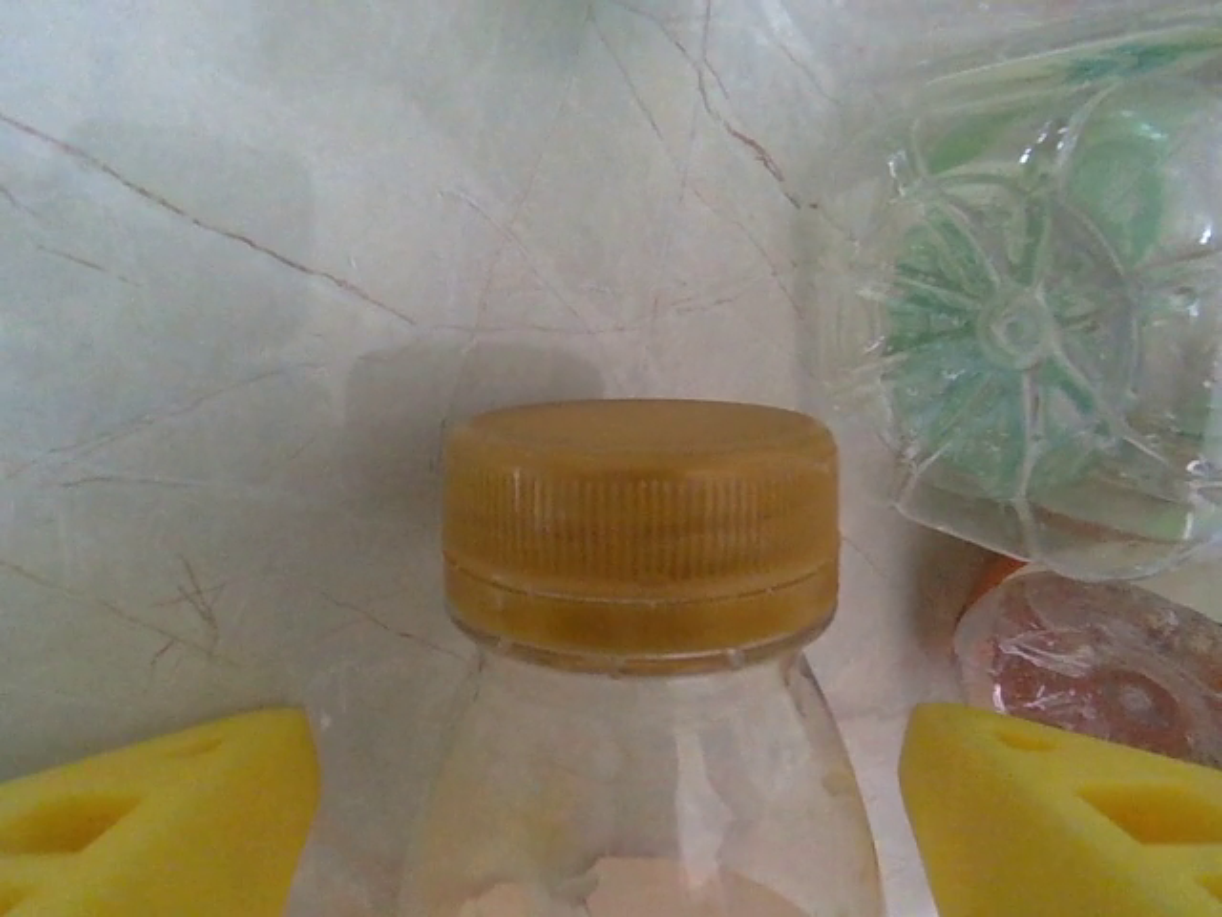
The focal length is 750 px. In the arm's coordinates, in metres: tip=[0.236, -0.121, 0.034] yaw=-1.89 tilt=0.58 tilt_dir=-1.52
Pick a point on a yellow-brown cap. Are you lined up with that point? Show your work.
Yellow-brown cap: pixel (625, 530)
Where the gripper would land: (606, 745)
Gap right in the image ≈ -0.010 m (measured in the arm's xy plane; from this camera angle, the point appears right of the landing spot)
Gap up in the image ≈ 0.037 m
Image right, in the arm's axes = (cos(yaw), sin(yaw)) = (cos(-1.89), sin(-1.89)) = (-0.314, -0.949)
Image up, in the arm's axes = (-sin(yaw), cos(yaw)) = (0.949, -0.314)
Move = gap right * image right + gap up * image up = -0.010 * (-0.314, -0.949) + 0.037 * (0.949, -0.314) = (0.038, -0.002) m
New position = tip + move = (0.236, -0.121) + (0.038, -0.002) = (0.274, -0.123) m
Distance to move = sqrt(0.038^2 + (-0.002)^2) = 0.038 m
Lined up (within 0.02 m)? 0.038 >= 0.02, so no
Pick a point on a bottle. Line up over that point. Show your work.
Bottle: pixel (646, 765)
Where the gripper would land: (606, 745)
Gap right in the image ≈ -0.009 m (measured in the arm's xy plane; from this camera angle, the point appears right of the landing spot)
Gap up in the image ≈ 0.013 m (measured in the arm's xy plane; from this camera angle, the point appears below the landing spot)
Image right, in the arm's axes = (cos(yaw), sin(yaw)) = (cos(-1.89), sin(-1.89)) = (-0.314, -0.949)
Image up, in the arm's axes = (-sin(yaw), cos(yaw)) = (0.949, -0.314)
Move = gap right * image right + gap up * image up = -0.009 * (-0.314, -0.949) + 0.013 * (0.949, -0.314) = (0.015, 0.004) m
New position = tip + move = (0.236, -0.121) + (0.015, 0.004) = (0.251, -0.117) m
Distance to move = sqrt(0.015^2 + 0.004^2) = 0.016 m
Lined up before the move (within 0.02 m)? 0.016 < 0.02, so yes
